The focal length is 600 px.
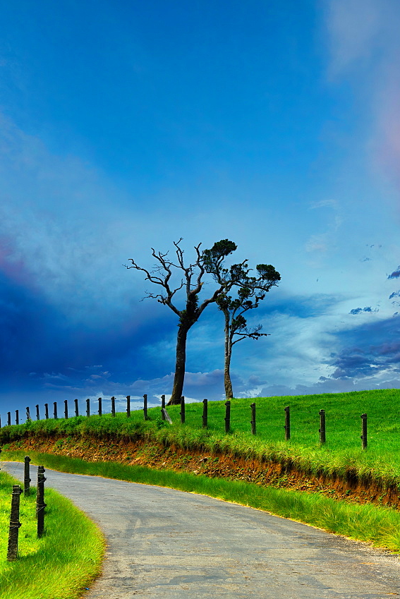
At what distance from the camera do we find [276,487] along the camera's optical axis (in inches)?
932

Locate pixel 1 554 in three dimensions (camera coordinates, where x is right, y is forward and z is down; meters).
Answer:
(-5.04, 15.31, 6.46)

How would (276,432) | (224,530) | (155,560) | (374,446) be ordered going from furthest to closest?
(276,432)
(374,446)
(224,530)
(155,560)

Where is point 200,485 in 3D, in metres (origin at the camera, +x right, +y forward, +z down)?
(0.00, 26.22, 8.06)

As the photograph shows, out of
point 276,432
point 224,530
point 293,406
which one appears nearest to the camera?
point 224,530

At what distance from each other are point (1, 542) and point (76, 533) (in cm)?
378

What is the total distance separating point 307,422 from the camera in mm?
35617

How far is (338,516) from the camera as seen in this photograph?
1707cm

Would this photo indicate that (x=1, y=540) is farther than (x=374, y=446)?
No

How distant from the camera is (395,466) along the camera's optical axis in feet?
65.7

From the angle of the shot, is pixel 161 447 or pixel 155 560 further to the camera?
pixel 161 447

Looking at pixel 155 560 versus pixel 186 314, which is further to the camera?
pixel 186 314

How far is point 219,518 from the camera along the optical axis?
18447 mm

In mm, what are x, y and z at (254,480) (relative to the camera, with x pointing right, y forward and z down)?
(2284, 25431, 7641)

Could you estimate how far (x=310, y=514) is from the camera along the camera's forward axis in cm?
1822

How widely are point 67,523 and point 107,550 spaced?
340cm

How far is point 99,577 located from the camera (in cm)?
1096

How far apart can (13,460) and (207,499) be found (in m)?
27.5

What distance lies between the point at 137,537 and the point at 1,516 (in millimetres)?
8552

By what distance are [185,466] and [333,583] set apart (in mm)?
21040

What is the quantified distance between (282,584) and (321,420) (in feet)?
50.4

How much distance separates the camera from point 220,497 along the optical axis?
23926 millimetres

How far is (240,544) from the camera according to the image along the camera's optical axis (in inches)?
559
